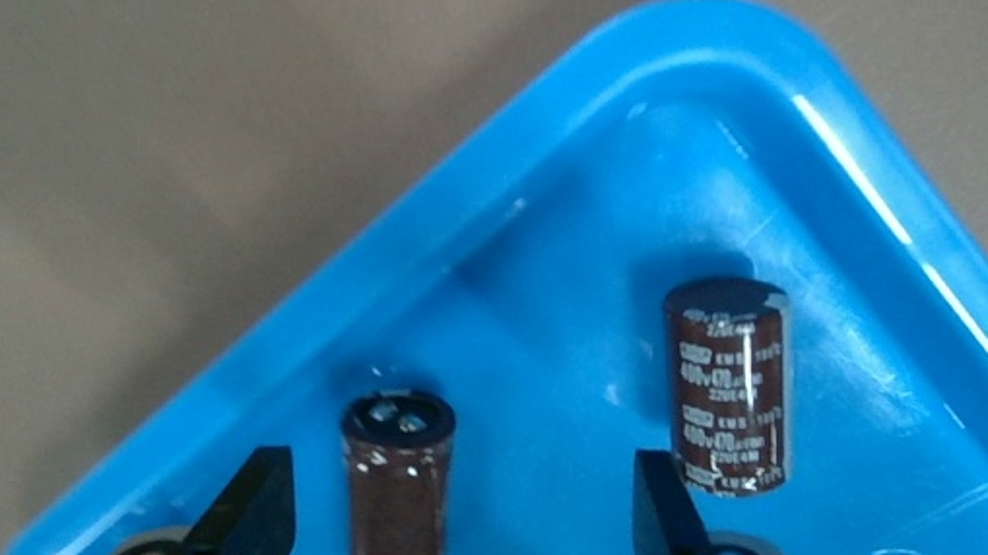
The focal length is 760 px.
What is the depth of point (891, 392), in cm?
19.7
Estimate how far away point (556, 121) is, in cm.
15.3
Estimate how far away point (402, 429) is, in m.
0.185
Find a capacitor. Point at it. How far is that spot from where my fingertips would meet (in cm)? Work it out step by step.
Where the fingertips would meet: at (461, 504), depth ≈ 16.4 cm
Capacitor: at (398, 513), depth ≈ 18.3 cm
Forward = object depth − fingertip depth = 18.3 − 16.4 = 1.9 cm
Right of the fingertips ≈ -1.7 cm
Down from the fingertips ≈ 1.0 cm
Distance = √(forward² + right² + down²) = √(1.9² + (-1.7)² + 1.0²) = 2.7 cm
